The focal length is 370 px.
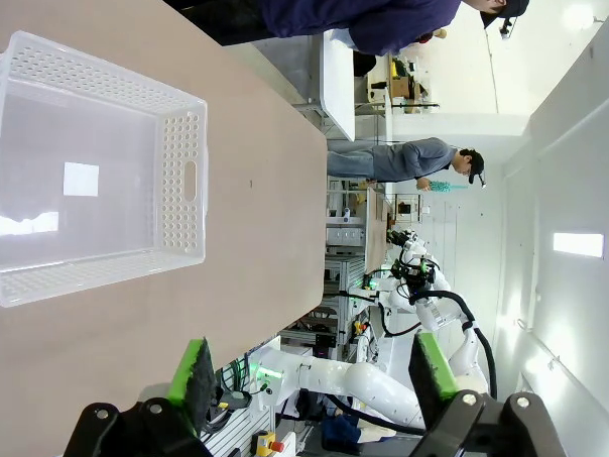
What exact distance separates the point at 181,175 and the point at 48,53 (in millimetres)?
247

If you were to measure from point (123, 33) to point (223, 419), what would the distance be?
0.884 m

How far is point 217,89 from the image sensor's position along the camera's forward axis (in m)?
0.595

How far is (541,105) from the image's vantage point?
346.0cm

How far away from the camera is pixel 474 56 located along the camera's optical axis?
3.696 meters

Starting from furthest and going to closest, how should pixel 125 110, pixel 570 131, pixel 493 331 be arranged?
pixel 493 331 > pixel 570 131 > pixel 125 110

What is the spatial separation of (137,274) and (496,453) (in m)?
0.340

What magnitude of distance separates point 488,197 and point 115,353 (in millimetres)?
4947

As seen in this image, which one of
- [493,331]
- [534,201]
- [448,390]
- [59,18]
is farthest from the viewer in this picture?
[493,331]

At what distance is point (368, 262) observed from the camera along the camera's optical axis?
261.6cm

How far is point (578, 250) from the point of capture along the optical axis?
2707 millimetres

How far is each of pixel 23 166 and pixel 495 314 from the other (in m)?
5.312

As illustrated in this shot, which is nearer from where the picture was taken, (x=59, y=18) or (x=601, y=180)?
(x=59, y=18)

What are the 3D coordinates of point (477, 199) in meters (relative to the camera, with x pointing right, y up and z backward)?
(2.322, 0.395, -4.530)

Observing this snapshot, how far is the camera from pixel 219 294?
628 mm

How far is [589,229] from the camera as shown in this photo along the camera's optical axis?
2532mm

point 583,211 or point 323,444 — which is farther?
point 323,444

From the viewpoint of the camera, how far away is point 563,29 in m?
2.872

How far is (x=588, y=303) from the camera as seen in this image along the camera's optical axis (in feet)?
8.030

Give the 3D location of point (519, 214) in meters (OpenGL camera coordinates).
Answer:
(2.794, 0.187, -4.182)

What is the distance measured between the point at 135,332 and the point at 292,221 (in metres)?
0.583

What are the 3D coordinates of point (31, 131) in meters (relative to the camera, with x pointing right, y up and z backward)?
(-0.268, 0.096, -0.279)

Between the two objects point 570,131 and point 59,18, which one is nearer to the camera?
point 59,18
